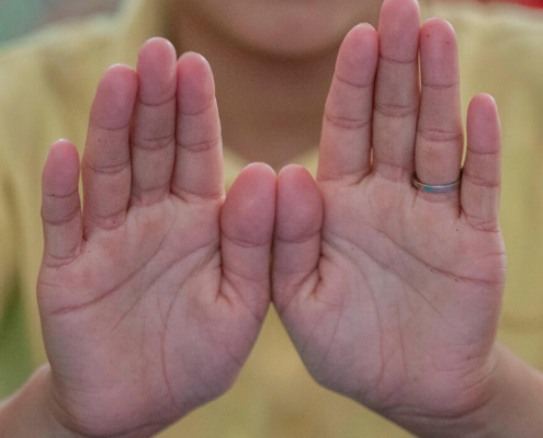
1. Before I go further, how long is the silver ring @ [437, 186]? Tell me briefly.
around 1.8 cm
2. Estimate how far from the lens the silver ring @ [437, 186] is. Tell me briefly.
Around 35.0 cm.
